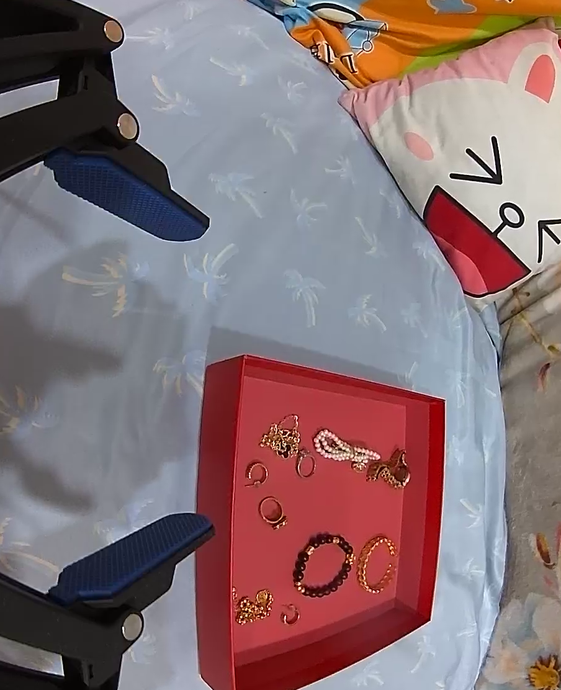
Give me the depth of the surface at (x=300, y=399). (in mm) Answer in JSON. {"estimate_mm": 307}
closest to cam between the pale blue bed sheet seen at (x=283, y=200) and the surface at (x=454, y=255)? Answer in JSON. {"estimate": "pale blue bed sheet seen at (x=283, y=200)"}
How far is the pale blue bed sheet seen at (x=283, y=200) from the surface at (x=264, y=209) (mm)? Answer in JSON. {"estimate_mm": 26}
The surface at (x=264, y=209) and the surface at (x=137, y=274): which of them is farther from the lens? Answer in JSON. {"estimate": "surface at (x=264, y=209)"}
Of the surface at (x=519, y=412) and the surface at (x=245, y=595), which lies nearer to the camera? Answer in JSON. {"estimate": "surface at (x=245, y=595)"}
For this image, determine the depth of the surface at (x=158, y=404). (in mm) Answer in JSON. {"estimate_mm": 237}
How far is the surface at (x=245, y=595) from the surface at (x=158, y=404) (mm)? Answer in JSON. {"estimate_mm": 157}
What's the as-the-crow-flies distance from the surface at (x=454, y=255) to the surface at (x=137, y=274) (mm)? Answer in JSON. {"estimate_mm": 408}
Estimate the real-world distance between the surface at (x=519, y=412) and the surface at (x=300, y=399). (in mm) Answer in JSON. {"estimate_mm": 393}
